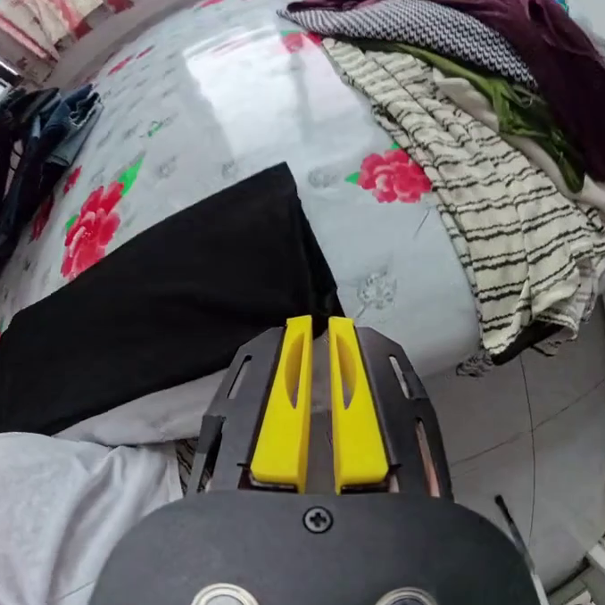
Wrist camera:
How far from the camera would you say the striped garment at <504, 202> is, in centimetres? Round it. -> approx. 20 centimetres
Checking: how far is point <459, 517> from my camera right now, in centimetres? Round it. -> approx. 4 centimetres
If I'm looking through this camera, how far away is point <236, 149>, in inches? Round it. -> approx. 12 inches
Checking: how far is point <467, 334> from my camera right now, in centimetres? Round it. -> approx. 22 centimetres
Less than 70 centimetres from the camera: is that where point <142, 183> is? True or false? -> true
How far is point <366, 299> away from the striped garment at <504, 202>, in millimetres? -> approx. 187 millimetres
